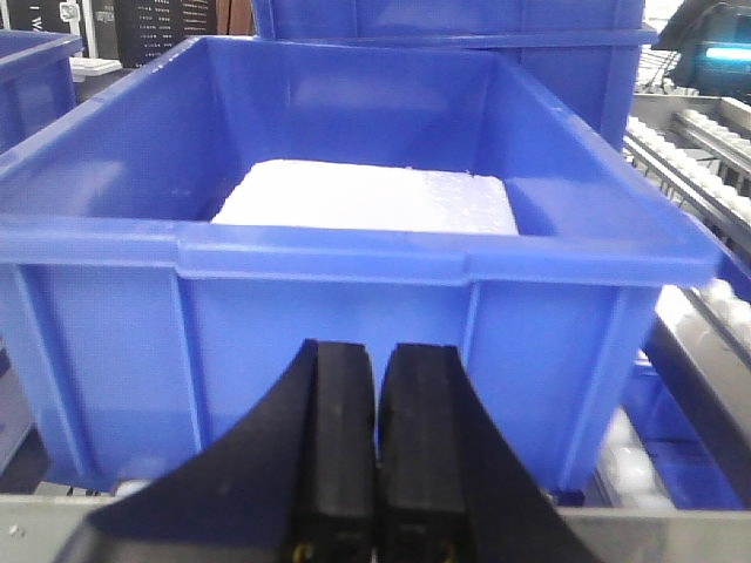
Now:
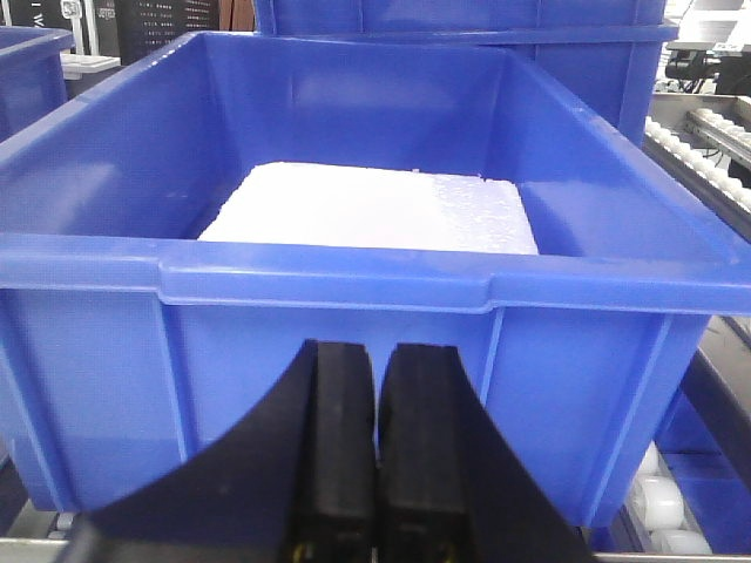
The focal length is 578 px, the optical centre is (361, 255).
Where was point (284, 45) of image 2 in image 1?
[282, 49]
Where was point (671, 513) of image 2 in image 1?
[642, 479]
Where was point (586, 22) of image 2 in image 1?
[569, 27]
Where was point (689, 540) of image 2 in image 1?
[656, 501]
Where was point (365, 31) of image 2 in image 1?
[360, 35]
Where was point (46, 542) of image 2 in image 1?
[69, 502]
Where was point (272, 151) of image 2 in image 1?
[272, 150]
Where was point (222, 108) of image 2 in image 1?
[223, 109]
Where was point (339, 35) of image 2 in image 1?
[335, 39]
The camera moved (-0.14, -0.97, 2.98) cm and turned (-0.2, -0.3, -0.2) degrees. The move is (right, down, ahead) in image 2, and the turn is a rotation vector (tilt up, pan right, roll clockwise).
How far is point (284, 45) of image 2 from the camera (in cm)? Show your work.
In image 1: (282, 49)
Lens distortion: small
Corrected for the turn = (282, 49) rotated by (0.2, 0.3, 0.2) degrees = (286, 47)
Parallax in x = 286 - 284 = 2 px, too small to triangulate
Depth ≈ 62.3 cm
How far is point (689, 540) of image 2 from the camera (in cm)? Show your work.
In image 1: (656, 501)
Lens distortion: small
Corrected for the turn = (656, 501) rotated by (0.2, 0.3, 0.2) degrees = (659, 500)
Parallax in y = 500 - 540 = -40 px
Pixels from centre = 500 - 255 = 245 px
Depth = (focal length × move down - pixels from centre × move ahead) / parallax = (578 × (-0.97) - 245 × 2.98) / (-40) = (-560.66 - 730.1) / (-40) = -1290.76 / (-40) = 32.3 cm
